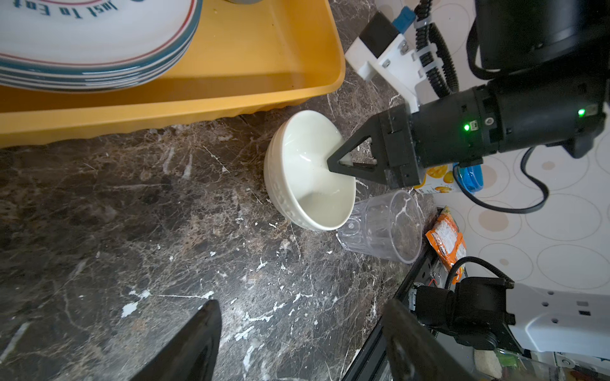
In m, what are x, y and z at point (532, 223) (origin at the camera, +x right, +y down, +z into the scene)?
(0.537, 0.070, 0.499)

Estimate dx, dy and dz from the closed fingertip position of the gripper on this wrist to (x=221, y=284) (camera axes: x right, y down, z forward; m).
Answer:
(-0.076, 0.032, 0.110)

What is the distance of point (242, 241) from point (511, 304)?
363mm

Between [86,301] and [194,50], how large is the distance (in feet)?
0.719

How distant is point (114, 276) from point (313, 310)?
0.670 ft

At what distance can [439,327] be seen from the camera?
1.175 ft

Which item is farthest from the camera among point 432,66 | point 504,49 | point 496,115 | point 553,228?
point 553,228

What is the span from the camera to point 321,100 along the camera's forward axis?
0.333 m

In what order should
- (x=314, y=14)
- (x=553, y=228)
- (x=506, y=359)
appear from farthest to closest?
1. (x=506, y=359)
2. (x=553, y=228)
3. (x=314, y=14)

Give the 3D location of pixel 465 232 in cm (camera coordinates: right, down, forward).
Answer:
(45.7, 11.1, 60.0)

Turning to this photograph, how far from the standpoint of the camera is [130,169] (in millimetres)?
173

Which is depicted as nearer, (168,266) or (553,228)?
(168,266)

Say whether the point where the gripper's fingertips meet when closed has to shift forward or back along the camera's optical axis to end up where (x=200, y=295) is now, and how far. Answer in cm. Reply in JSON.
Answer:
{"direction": "forward", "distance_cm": 9.8}

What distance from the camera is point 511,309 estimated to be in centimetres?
28.3

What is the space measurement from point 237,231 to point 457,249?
21.16 inches

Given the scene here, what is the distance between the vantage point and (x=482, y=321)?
0.297m

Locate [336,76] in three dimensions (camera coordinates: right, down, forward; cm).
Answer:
(4.0, -12.4, 24.9)

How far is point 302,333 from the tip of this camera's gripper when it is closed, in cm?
19.1

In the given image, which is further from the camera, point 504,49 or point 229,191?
point 229,191

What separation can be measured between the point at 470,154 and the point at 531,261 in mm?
574

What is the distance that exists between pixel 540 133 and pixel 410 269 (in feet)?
1.116

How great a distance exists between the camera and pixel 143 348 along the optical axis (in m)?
0.162

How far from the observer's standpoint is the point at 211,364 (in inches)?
3.31

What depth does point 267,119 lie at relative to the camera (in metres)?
0.264

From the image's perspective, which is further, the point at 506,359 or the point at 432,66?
the point at 506,359

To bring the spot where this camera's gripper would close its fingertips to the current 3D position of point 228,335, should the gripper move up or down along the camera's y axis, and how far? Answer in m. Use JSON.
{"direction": "down", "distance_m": 0.077}

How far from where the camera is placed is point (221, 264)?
0.206 metres
